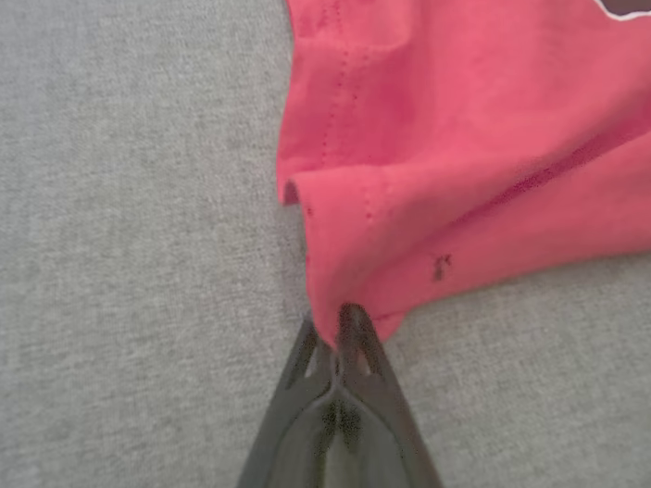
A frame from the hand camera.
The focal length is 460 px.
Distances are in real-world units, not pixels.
The distance of the spot at column 104, row 51 from the spot at column 649, row 53 is about 6.2 inches.
The camera sees the spot at column 254, row 281 at a depth of 4.2 inches.
The difference in camera distance, the spot at column 104, row 51 minus the spot at column 603, row 209, is 1.2 inches.
The vector from the spot at column 254, row 281 to the spot at column 609, row 391 has a length of 3.4 inches.
A string stretched from the spot at column 603, row 209 to the spot at column 544, row 376 would measure 1.7 inches.
Looking through the camera, the spot at column 164, row 472 is about 3.5 inches away.
Along the camera's viewing axis, the spot at column 649, row 53 is 4.7 inches out.
Seen from the camera, the spot at column 544, row 376 lies at a depth of 4.0 inches.
